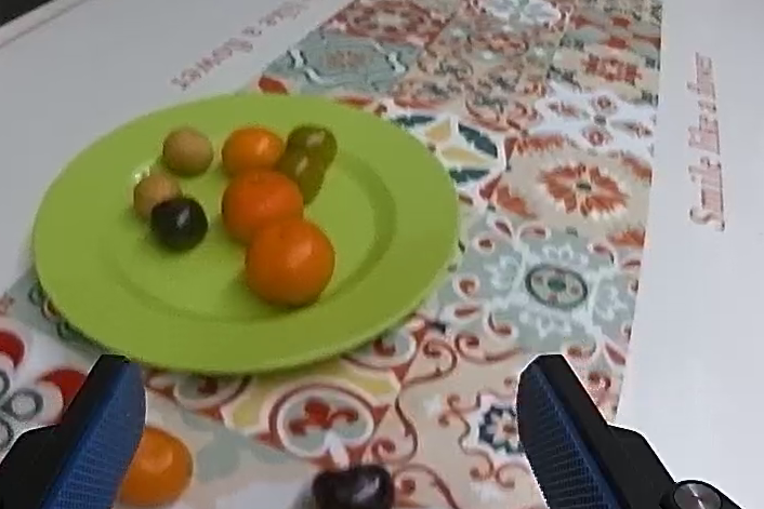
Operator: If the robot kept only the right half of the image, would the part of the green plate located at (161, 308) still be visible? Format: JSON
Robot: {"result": "no"}
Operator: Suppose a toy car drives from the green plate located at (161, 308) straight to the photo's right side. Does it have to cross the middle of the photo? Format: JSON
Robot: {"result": "yes"}
